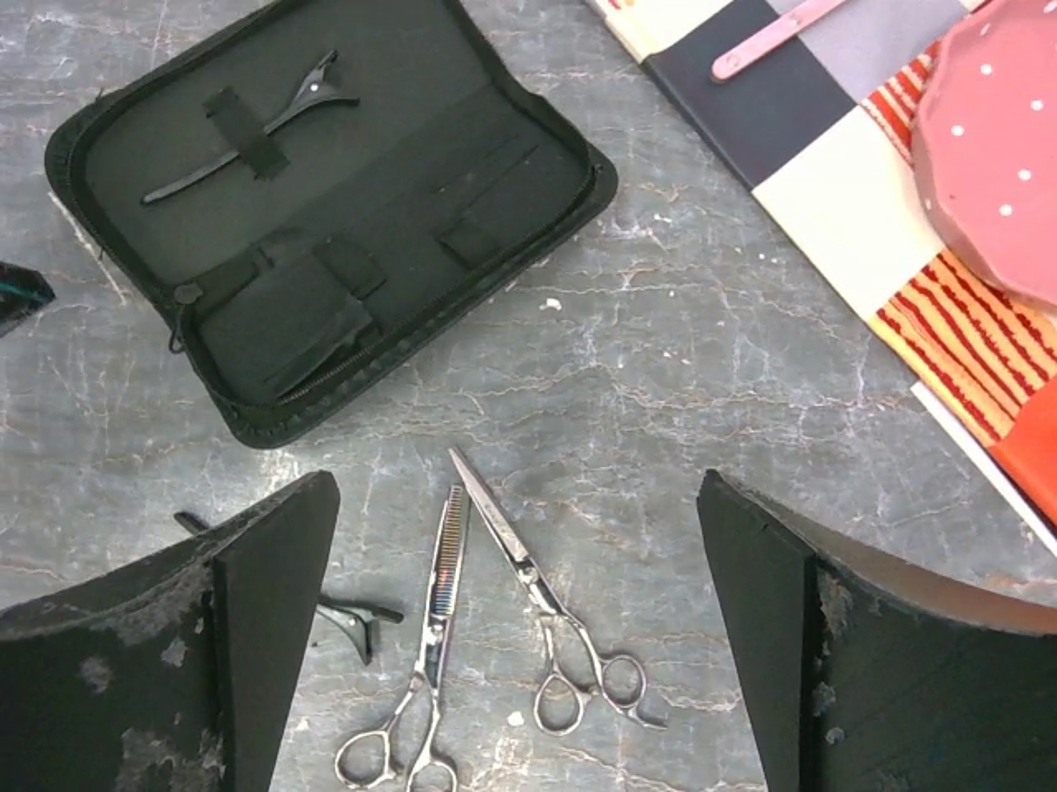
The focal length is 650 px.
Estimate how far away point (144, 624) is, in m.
0.075
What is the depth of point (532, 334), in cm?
33.0
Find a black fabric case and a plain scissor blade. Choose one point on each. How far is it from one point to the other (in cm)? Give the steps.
Black fabric case: at (357, 226), depth ≈ 32.1 cm
Plain scissor blade: at (501, 528), depth ≈ 31.1 cm
Difference in the image plane ≈ 16.5 cm
Depth difference = 32.1 − 31.1 = 1.0 cm
Total distance = √(difference in the image plane² + depth difference²) = √(16.5² + 1.0²) = 16.5 cm
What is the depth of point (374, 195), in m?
0.326
